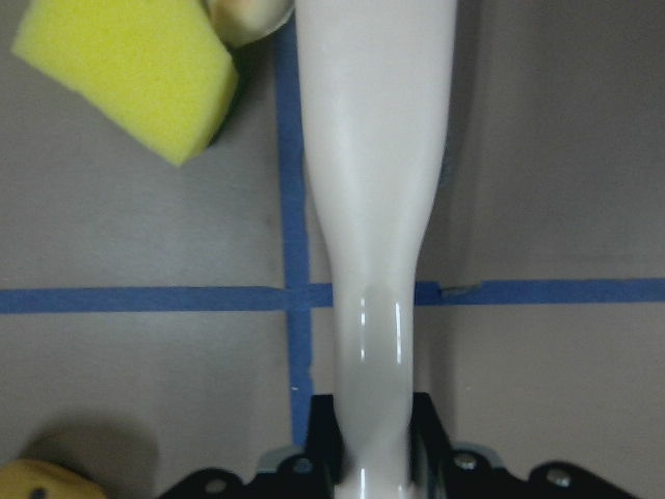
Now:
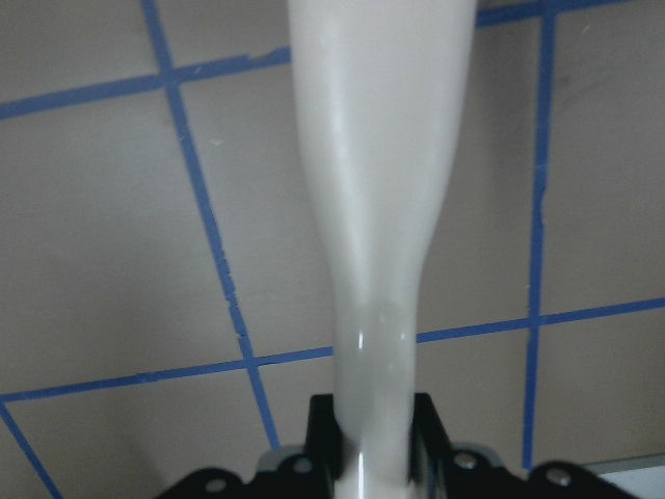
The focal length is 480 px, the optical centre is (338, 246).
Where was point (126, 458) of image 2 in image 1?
out of view
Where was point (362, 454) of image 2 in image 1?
moved
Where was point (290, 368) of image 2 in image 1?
out of view
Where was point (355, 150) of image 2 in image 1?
moved
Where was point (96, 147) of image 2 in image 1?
[144, 379]
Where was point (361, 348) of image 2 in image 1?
moved
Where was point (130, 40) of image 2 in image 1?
[255, 226]
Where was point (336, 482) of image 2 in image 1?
moved
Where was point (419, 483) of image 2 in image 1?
on the gripper
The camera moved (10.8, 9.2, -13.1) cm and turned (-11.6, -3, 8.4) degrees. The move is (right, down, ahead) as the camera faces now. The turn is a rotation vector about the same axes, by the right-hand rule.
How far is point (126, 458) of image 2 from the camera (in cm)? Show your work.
Match in image 1: out of view, so can't triangulate
Depth ≈ 47.2 cm
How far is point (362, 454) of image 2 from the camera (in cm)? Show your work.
Match in image 1: it moved, so can't triangulate
Depth ≈ 13.4 cm
